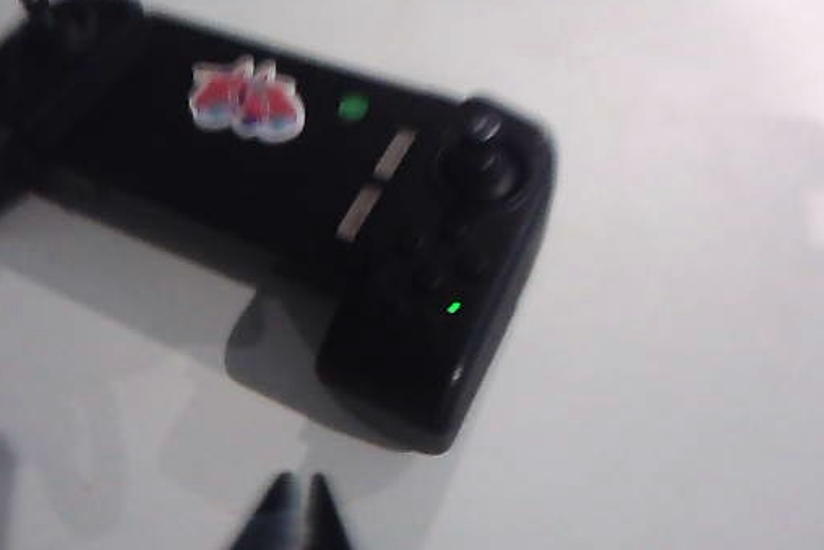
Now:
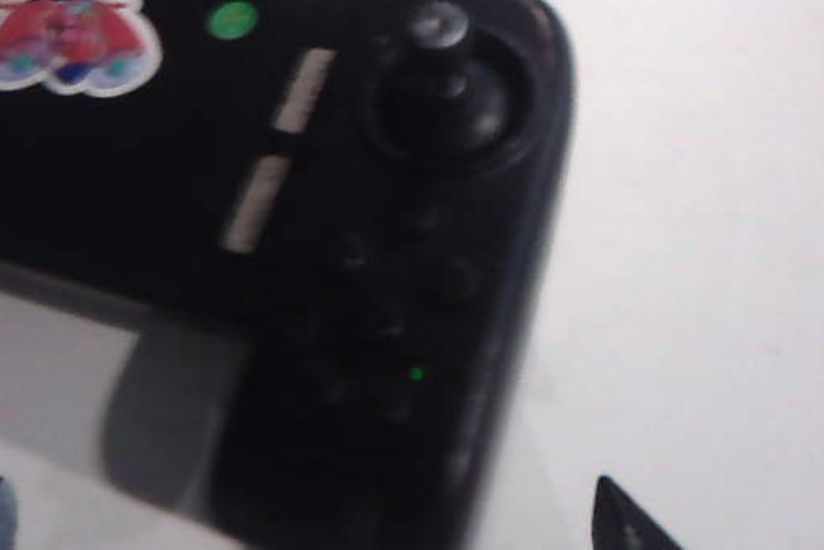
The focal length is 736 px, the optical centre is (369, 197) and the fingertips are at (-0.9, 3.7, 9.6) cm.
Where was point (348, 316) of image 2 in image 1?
[412, 272]
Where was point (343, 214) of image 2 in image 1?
[412, 222]
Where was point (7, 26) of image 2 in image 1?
[209, 90]
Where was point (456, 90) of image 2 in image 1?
[487, 164]
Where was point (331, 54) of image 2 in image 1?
[412, 138]
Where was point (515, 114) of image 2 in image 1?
[519, 182]
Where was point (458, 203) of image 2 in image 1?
[480, 225]
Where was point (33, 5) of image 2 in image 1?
[225, 79]
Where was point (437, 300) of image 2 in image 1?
[463, 271]
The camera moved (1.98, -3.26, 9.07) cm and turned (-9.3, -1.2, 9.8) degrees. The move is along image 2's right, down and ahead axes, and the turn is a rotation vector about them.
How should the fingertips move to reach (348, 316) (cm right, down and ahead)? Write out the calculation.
Same point in image 1: (412, 272)
Lens distortion: small
Corrected for the turn = (412, 272) rotated by (9.3, 1.2, -9.8) degrees = (429, 143)
Shift in y = 143 − 316 = -173 px
Pixels from centre = 143 − 197 = -54 px
Depth = (focal length × move down − pixels from centre × move ahead) ÷ shift = (736 × (-3.26) − (-54) × 9.07) ÷ (-173) = (-2399.36 − (-489.78)) ÷ (-173) = -1909.58 ÷ (-173) = 11.0 cm
Right of the camera = (x − centre x) × depth ÷ focal length = (348 − 369) × 11.0 ÷ 736 = -0.3 cm
Down from the camera = (y − centre y) × depth ÷ focal length = (316 − 197) × 11.0 ÷ 736 = 1.8 cm
From the fingertips = (right, down, depth) − fingertips = (-0.3, 1.8, 11.0) − (-0.9, 3.7, 9.6) = (0.6, -1.9, 1.4) cm
Between the fingers? no
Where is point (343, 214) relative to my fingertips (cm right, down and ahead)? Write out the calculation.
Same point in image 1: (412, 222)
Lens distortion: small
Corrected for the turn = (412, 222) rotated by (9.3, 1.2, -9.8) degrees = (421, 93)
Shift in y = 93 − 214 = -121 px
Pixels from centre = 93 − 197 = -104 px
Depth = (focal length × move down − pixels from centre × move ahead) ÷ shift = (736 × (-3.26) − (-104) × 9.07) ÷ (-121) = (-2399.36 − (-943.28)) ÷ (-121) = -1456.08 ÷ (-121) = 12.0 cm
Right of the camera = (x − centre x) × depth ÷ focal length = (343 − 369) × 12.0 ÷ 736 = -0.4 cm
Down from the camera = (y − centre y) × depth ÷ focal length = (214 − 197) × 12.0 ÷ 736 = 0.3 cm
From the fingertips = (right, down, depth) − fingertips = (-0.4, 0.3, 12.0) − (-0.9, 3.7, 9.6) = (0.5, -3.4, 2.4) cm
Between the fingers? no
